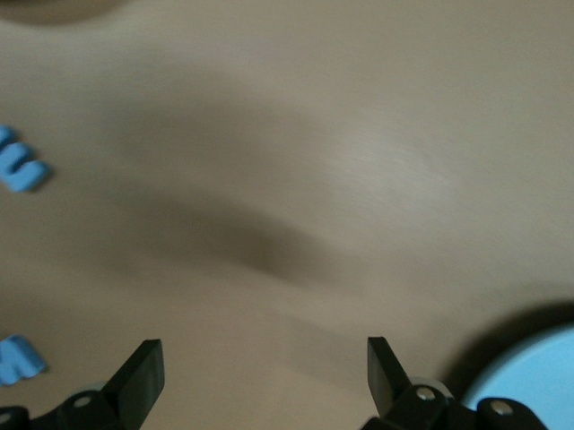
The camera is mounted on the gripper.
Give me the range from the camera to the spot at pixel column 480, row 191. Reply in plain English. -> The depth of the spot at pixel column 480, row 191 is 0.223 metres.
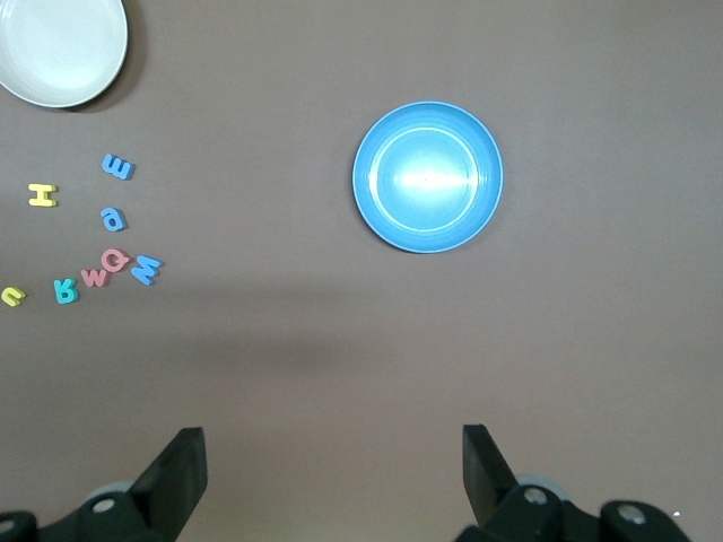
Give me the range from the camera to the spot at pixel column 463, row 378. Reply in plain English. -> The depth of the spot at pixel column 463, row 378 is 0.629 metres.
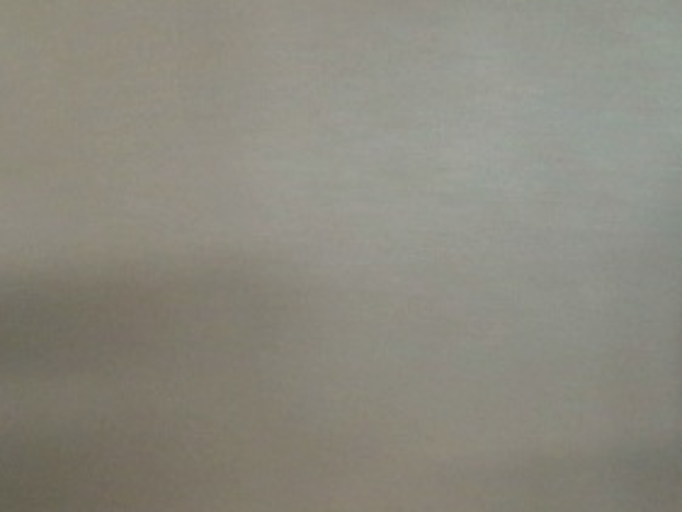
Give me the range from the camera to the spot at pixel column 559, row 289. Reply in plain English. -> The depth of the spot at pixel column 559, row 289 is 0.308 metres.
